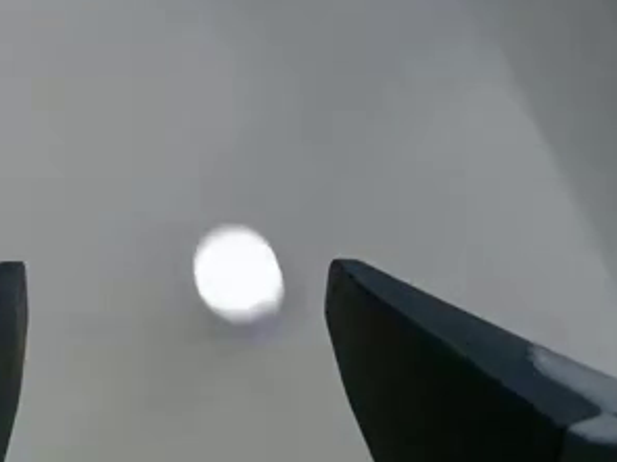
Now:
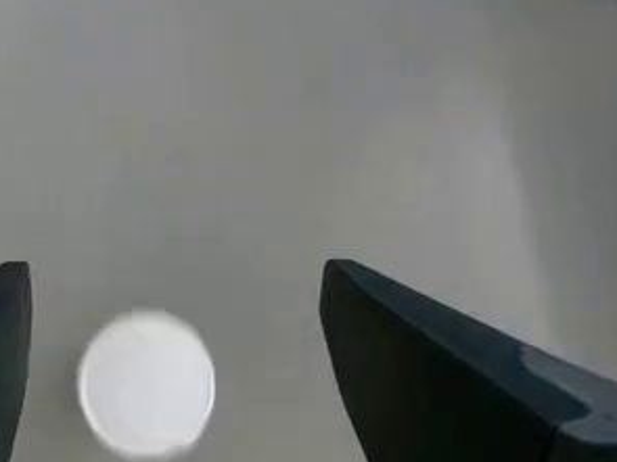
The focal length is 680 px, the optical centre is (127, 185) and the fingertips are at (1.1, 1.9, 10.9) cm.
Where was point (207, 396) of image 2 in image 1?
[278, 274]
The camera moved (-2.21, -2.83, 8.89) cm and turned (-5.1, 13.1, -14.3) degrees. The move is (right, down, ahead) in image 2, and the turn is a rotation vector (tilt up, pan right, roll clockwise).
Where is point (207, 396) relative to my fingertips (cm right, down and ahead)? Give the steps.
In image 1: (278, 274)
Lens distortion: small
With the camera's turn undone = (278, 274) rotated by (5.1, -13.1, 14.3) degrees = (103, 227)
Disparity in y = 227 − 396 = -169 px
Pixels from centre = 227 − 185 = 42 px
Depth = (focal length × move down − pixels from centre × move ahead) / disparity = (680 × (-2.83) − 42 × 8.89) / (-169) = (-1924.4 − 373.38) / (-169) = -2297.78 / (-169) = 13.6 cm
Right of the camera = (x − centre x) × depth / focal length = (207 − 127) × 13.6 / 680 = 1.6 cm
Down from the camera = (y − centre y) × depth / focal length = (396 − 185) × 13.6 / 680 = 4.2 cm
From the fingertips = (right, down, depth) − fingertips = (1.6, 4.2, 13.6) − (1.1, 1.9, 10.9) = (0.5, 2.3, 2.7) cm
Would the fingertips close on that exact spot? no
